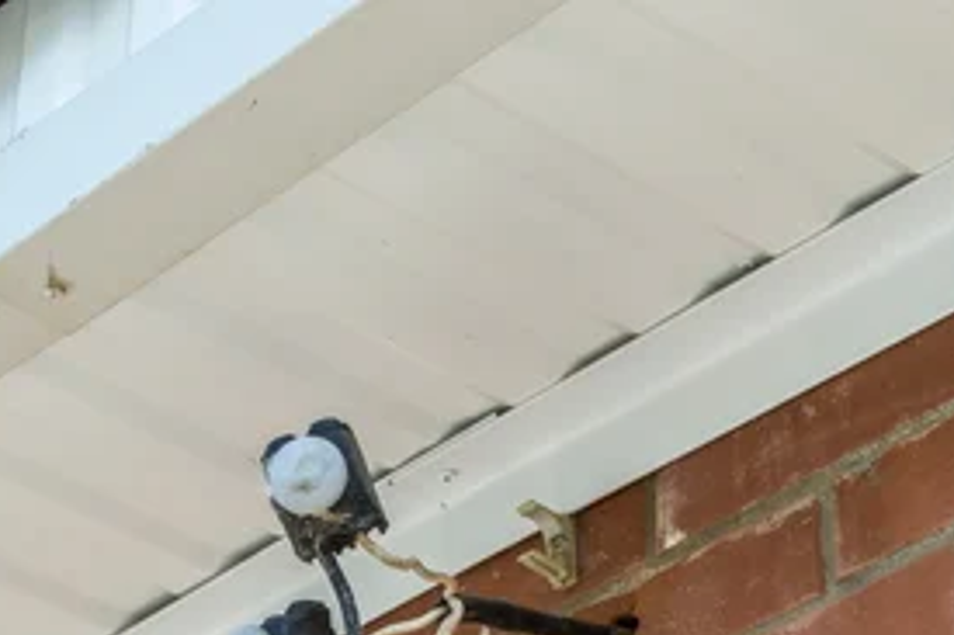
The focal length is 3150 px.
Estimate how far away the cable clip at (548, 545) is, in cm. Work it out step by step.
Edges: (551, 508), (551, 589)
Physical size ≈ 6.1 cm
Size in pixels = 589 - 508 = 81 px
Distance = focal length * physical size / size in pixels = 3150 * 6.1 / 81 = 237.2 cm
